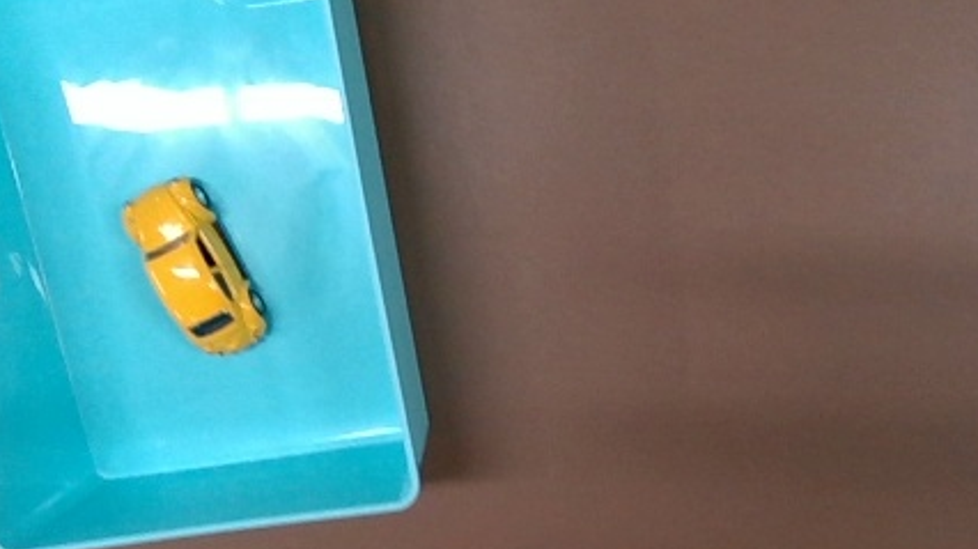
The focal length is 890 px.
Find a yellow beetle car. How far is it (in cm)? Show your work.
Location: (193, 272)
Endpoints: (154, 190), (237, 350)
Size in the image = √((237 − 154)² + (350 − 190)²) = 180 px
Physical size ≈ 10.3 cm
Distance = focal length × physical size / size in the image = 890 × 10.3 / 180 = 50.9 cm
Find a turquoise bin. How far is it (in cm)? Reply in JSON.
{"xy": [56, 49], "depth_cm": 51.2}
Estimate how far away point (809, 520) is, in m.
0.574
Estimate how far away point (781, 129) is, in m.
0.518
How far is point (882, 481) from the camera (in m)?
0.567
